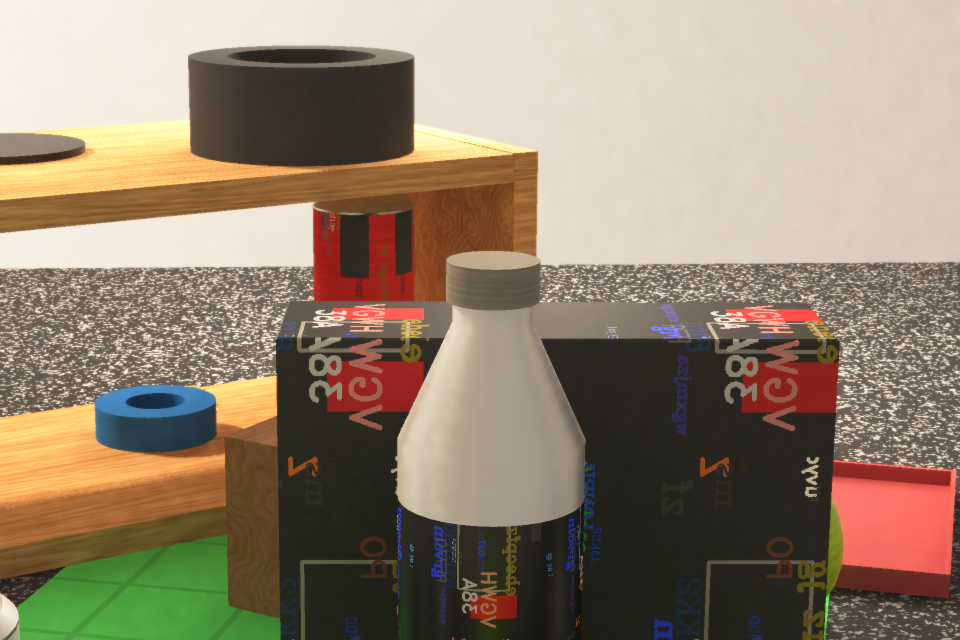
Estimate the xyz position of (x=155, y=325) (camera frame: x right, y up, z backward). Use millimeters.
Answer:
(-229, -4, -1360)

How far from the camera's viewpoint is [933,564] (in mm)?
895

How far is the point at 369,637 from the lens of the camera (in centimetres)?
70.0

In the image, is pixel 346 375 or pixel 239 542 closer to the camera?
pixel 346 375

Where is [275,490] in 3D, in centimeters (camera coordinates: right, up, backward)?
(-8.7, -7.2, -81.9)

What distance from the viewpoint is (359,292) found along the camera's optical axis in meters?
0.988

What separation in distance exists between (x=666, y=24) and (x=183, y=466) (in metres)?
3.266

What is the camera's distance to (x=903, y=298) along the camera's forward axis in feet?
4.810

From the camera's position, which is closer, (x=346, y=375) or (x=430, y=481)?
(x=430, y=481)

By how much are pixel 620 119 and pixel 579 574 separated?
11.585 feet

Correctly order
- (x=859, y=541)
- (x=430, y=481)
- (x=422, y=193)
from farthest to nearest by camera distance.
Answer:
(x=422, y=193)
(x=859, y=541)
(x=430, y=481)

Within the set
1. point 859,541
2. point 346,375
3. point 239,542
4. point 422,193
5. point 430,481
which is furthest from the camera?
point 422,193

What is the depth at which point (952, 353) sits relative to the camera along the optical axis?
1.302m

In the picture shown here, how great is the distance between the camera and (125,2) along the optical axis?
3.421 meters

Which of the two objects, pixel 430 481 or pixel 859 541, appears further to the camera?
pixel 859 541

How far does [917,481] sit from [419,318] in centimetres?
40.7

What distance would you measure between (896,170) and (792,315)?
4024mm

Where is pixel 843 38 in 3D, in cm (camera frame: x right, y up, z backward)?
(83.7, 64.8, -443.8)

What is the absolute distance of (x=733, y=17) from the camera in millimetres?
4236

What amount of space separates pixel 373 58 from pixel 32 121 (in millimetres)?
2510

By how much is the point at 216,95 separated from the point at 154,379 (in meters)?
0.320

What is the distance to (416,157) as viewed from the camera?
971mm

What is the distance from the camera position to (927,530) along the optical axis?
94.1 centimetres
